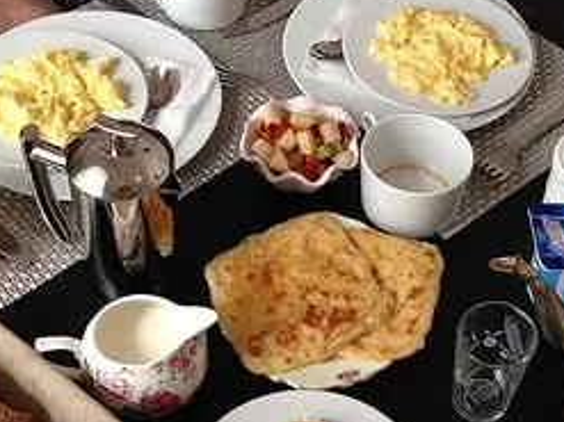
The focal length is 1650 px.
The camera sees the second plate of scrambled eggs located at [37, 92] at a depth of 1.52 m.
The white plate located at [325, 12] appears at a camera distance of 1.65 m.
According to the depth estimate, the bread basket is 1.31 m from the camera.
